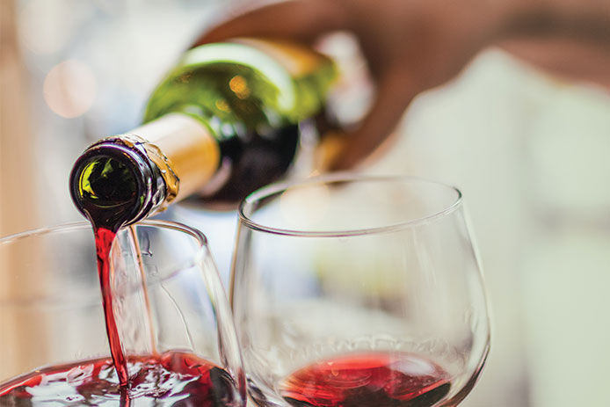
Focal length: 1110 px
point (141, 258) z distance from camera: 33.9 cm
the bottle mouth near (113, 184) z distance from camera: 34.8 cm
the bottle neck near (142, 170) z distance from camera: 35.0 cm
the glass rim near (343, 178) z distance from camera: 39.5 cm
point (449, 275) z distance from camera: 34.5 cm
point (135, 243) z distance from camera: 34.6 cm
